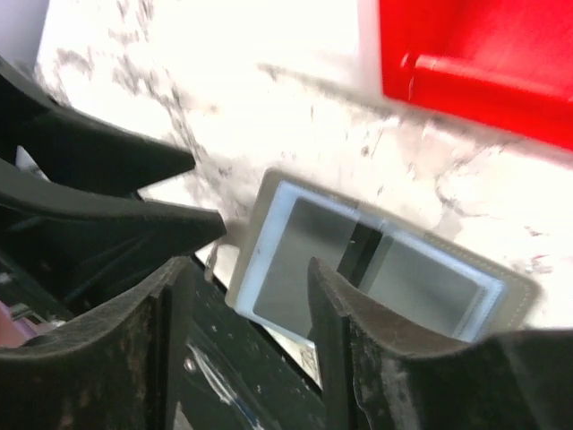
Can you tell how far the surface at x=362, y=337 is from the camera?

Approximately 74 millimeters

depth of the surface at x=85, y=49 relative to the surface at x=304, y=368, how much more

Approximately 146 millimeters

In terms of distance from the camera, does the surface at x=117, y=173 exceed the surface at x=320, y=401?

No

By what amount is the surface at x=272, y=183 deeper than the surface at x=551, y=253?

Approximately 49 millimeters

